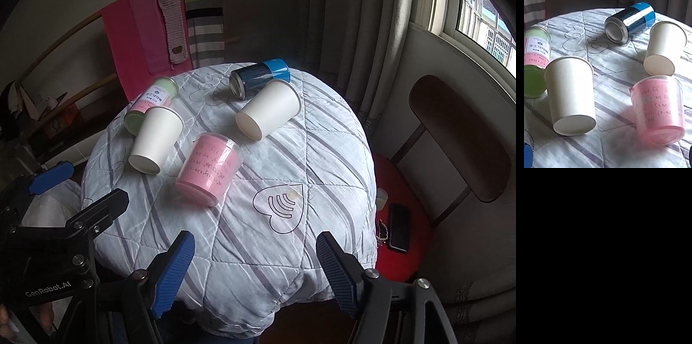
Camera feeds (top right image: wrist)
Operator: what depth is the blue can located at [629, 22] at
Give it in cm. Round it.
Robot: 36 cm.
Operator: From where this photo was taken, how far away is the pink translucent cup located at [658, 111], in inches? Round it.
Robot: 8 in.
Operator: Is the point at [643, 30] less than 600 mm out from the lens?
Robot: Yes.
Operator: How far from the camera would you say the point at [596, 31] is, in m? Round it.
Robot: 0.44 m.
